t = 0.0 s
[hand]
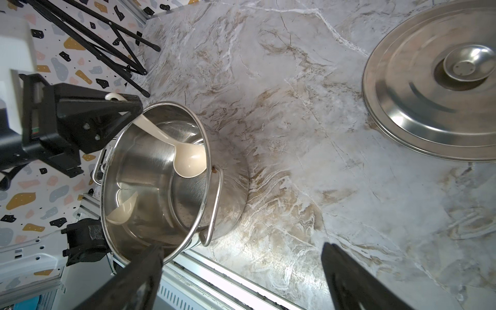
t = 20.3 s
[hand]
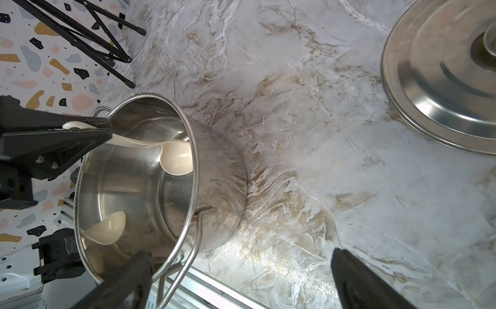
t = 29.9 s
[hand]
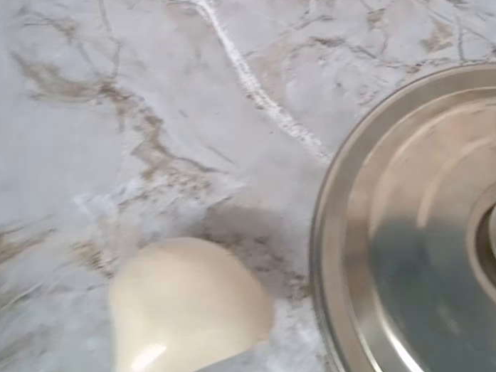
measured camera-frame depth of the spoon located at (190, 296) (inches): 8.9
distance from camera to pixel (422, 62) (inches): 13.2
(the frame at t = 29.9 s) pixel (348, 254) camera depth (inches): 11.3
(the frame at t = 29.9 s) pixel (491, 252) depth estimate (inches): 10.3
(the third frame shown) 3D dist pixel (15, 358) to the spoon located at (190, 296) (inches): 5.4
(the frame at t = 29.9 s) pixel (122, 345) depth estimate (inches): 9.0
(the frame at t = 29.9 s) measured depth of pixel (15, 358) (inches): 12.0
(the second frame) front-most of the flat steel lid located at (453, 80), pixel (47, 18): flat steel lid located at (453, 80)
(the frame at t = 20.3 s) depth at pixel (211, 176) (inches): 9.9
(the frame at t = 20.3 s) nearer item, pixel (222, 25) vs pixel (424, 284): pixel (424, 284)
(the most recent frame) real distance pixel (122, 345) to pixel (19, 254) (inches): 5.3
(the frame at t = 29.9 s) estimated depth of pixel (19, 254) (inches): 13.0
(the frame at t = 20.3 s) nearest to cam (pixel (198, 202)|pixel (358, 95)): pixel (198, 202)
